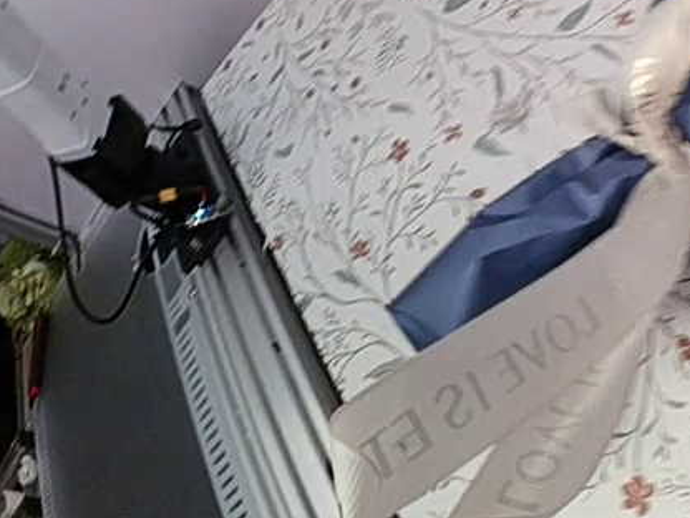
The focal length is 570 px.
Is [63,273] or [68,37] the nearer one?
[68,37]

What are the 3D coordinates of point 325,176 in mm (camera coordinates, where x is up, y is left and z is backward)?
(66, 15, -450)

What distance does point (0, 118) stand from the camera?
63.8 centimetres

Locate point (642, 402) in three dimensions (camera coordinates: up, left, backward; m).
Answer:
(-0.068, -0.142, -0.238)

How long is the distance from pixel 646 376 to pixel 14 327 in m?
0.927

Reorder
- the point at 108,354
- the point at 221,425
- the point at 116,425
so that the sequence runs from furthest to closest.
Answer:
the point at 108,354
the point at 116,425
the point at 221,425

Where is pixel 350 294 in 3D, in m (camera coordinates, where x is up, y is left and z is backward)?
(-0.025, -0.004, -0.391)

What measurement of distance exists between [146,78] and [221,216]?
0.310 metres

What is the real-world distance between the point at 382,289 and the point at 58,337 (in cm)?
59.0

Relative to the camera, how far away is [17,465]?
708 millimetres

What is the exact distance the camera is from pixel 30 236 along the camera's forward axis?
2.481 feet

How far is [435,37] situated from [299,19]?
0.214 metres

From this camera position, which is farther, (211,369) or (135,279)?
(135,279)

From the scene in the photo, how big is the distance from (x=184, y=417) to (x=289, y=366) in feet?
0.441

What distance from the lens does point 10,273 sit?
806mm

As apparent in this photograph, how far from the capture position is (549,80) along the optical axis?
333 mm

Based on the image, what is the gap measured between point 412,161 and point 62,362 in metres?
0.587

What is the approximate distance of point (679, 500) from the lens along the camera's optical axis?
210 mm

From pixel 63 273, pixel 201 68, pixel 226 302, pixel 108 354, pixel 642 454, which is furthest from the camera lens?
pixel 63 273

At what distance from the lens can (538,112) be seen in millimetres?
332

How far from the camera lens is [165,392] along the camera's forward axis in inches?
20.00

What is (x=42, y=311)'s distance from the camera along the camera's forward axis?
2.672 ft

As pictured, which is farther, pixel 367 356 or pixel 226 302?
pixel 226 302
